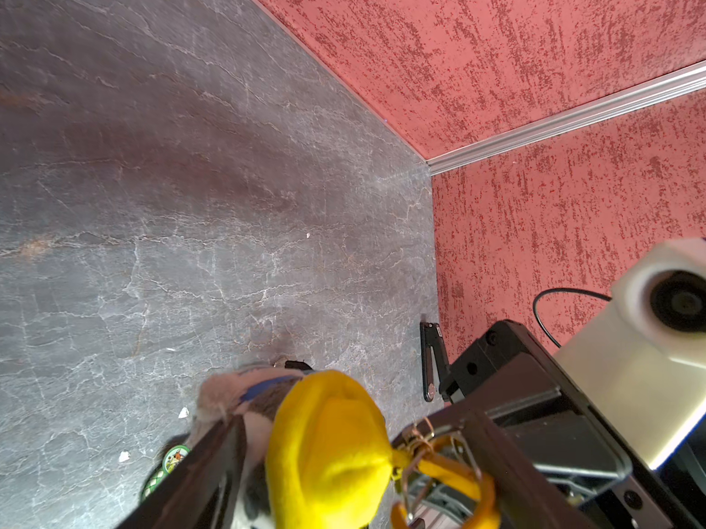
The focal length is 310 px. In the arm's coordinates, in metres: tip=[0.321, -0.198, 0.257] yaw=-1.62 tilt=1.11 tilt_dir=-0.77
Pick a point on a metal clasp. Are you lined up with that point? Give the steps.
Metal clasp: pixel (416, 439)
Going straight down, the gripper lands at: (343, 424)
Error right in the image ≈ 0.020 m
Error up in the image ≈ -0.006 m
Image right, in the arm's axes = (cos(yaw), sin(yaw)) = (cos(-1.62), sin(-1.62)) = (-0.049, -0.999)
Image up, in the arm's axes = (-sin(yaw), cos(yaw)) = (0.999, -0.049)
Move = error right * image right + error up * image up = 0.020 * (-0.049, -0.999) + (-0.006) * (0.999, -0.049) = (-0.007, -0.020) m
Goal = tip + move = (0.321, -0.198) + (-0.007, -0.020) = (0.314, -0.218) m
Length of the move = sqrt((-0.007)^2 + (-0.020)^2) = 0.021 m
Lined up (within 0.02 m)? 0.021 >= 0.02, so no
